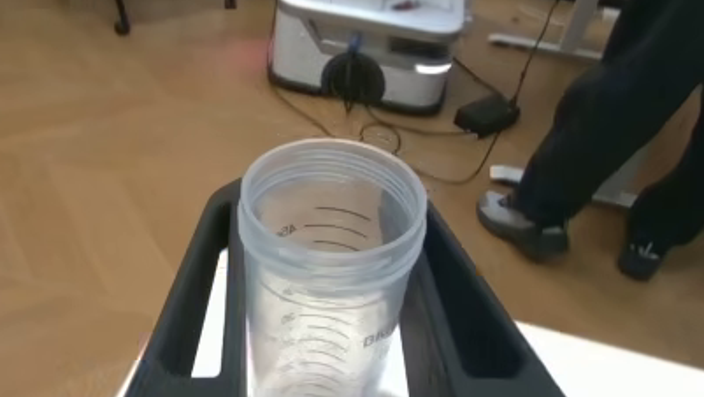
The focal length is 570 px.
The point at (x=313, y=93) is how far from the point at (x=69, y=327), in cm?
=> Close to 111.7 centimetres.
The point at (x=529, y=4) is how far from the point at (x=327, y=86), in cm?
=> Close to 148.8 centimetres.
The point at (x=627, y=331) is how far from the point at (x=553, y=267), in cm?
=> Close to 20.6 centimetres.
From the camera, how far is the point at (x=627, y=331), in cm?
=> That's 131.6 centimetres.
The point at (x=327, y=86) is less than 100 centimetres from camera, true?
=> No.
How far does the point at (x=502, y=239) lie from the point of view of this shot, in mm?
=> 1482 millimetres from the camera.
